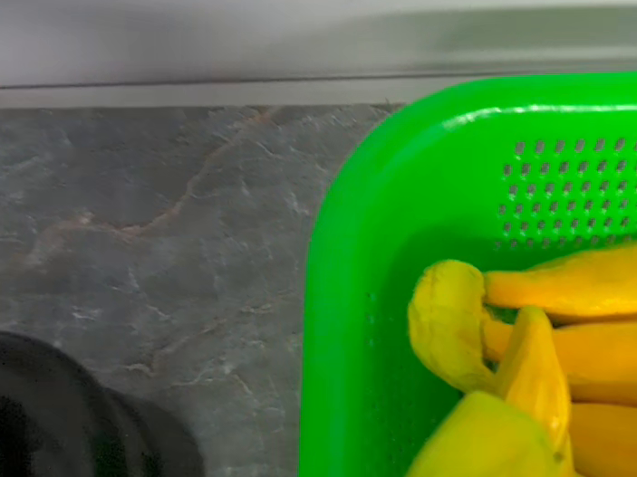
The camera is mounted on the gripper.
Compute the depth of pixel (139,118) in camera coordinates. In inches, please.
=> 13.8 in
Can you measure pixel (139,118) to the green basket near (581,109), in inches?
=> 9.4 in
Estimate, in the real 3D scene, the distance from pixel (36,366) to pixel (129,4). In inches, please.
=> 7.5 in
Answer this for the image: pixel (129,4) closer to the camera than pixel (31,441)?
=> No
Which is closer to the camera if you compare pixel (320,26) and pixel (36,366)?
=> Pixel (36,366)
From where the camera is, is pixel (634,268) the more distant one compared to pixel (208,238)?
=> No
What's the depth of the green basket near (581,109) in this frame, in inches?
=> 7.9 in
